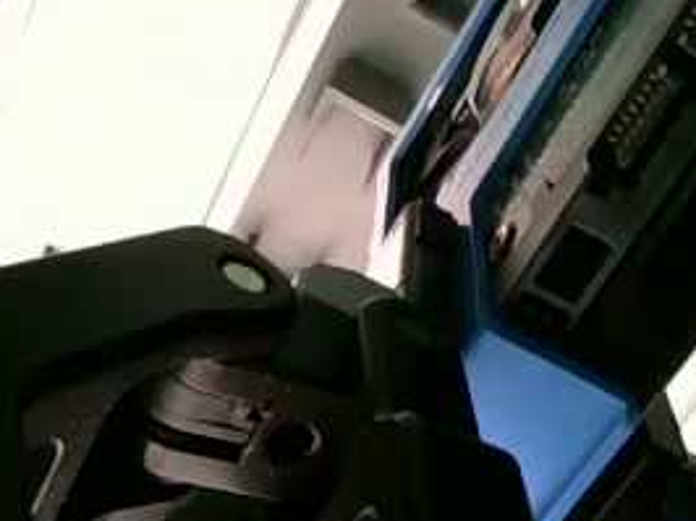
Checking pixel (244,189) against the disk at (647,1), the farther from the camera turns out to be pixel (244,189).
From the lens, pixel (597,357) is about 13.2 cm away.
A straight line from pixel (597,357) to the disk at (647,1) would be 4.6 cm long.
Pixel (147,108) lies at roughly 48.8 cm from the camera.
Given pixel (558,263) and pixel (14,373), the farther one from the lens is pixel (558,263).
